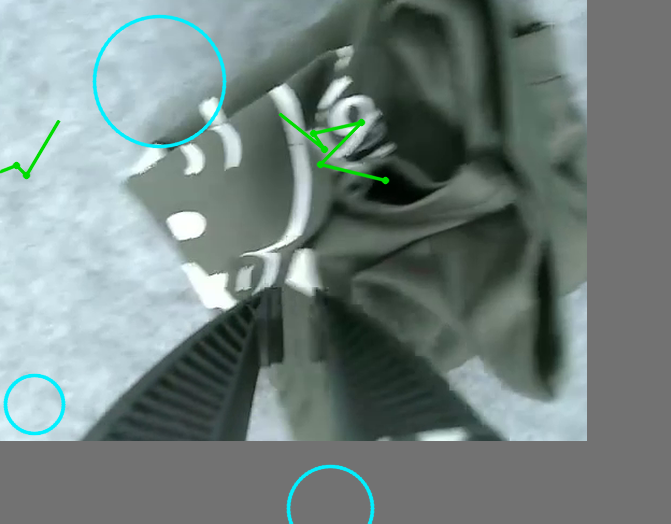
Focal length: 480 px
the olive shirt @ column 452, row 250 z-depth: 15.6 cm.
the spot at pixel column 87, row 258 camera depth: 21.5 cm.
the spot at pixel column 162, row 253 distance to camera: 21.1 cm.
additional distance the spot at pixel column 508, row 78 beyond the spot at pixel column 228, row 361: 3.1 cm.
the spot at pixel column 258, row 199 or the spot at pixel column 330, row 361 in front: The spot at pixel column 330, row 361.
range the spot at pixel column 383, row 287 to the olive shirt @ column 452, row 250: 2.6 cm.
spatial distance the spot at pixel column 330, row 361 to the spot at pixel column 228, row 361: 2.2 cm.
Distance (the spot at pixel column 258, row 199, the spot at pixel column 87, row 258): 10.4 cm.
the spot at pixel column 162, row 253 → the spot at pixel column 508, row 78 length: 14.9 cm.
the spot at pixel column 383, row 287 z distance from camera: 16.4 cm.
